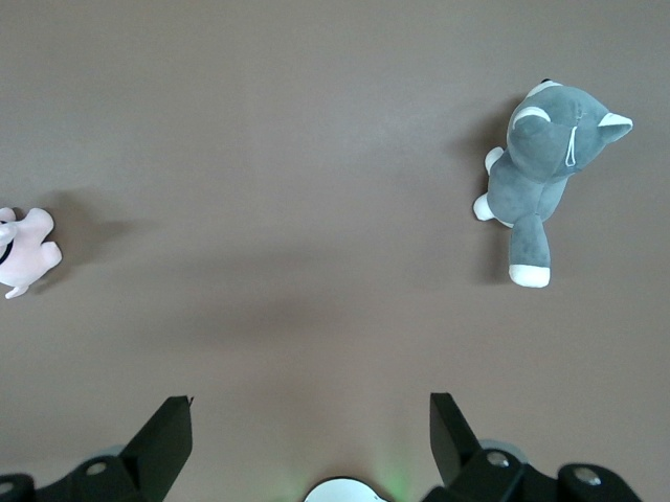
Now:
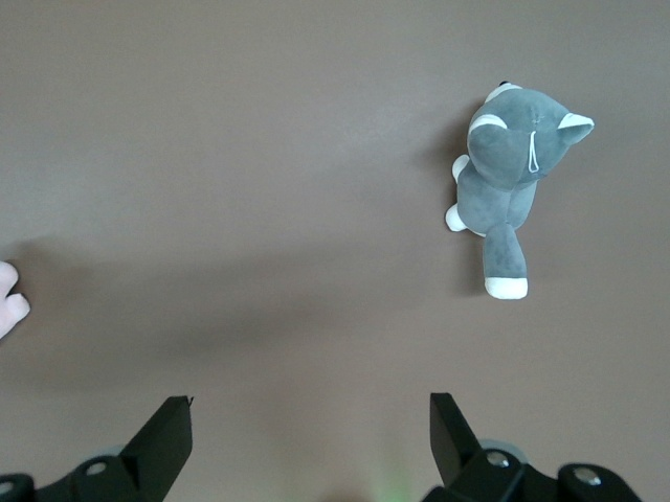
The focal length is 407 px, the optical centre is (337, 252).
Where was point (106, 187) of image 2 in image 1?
[148, 146]
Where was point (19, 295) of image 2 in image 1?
[53, 243]
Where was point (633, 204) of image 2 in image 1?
[654, 211]
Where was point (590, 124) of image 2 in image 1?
[630, 125]
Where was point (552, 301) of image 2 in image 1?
[566, 297]
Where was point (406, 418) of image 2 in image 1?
[415, 398]
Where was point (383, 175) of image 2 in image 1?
[418, 159]
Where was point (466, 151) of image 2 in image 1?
[502, 142]
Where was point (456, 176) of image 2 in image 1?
[489, 167]
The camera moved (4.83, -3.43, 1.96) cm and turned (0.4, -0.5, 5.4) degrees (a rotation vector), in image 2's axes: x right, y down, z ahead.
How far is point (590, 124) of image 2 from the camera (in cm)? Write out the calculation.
Match in image 1: (630, 125)
Lens distortion: small
Corrected for the turn = (630, 125) rotated by (-0.4, 0.5, -5.4) degrees = (622, 100)
Disparity in x = 622 - 590 = 32 px
Pixels from centre = 622 - 337 = 285 px
Depth = (focal length * move right - pixels from centre * move ahead) / disparity = (407 * 4.83 - 285 * 1.96) / 32 = (1965.81 - 558.6) / 32 = 1407.21 / 32 = 44.0 cm
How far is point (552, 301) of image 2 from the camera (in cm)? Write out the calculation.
Match in image 1: (566, 297)
Lens distortion: small
Corrected for the turn = (566, 297) rotated by (-0.4, 0.5, -5.4) degrees = (574, 278)
Disparity in y = 278 - 301 = -23 px
Pixels from centre = 278 - 252 = 26 px
Depth = (focal length * move down - pixels from centre * move ahead) / disparity = (407 * (-3.43) - 26 * 1.96) / (-23) = (-1396.01 - 50.96) / (-23) = -1446.97 / (-23) = 62.9 cm
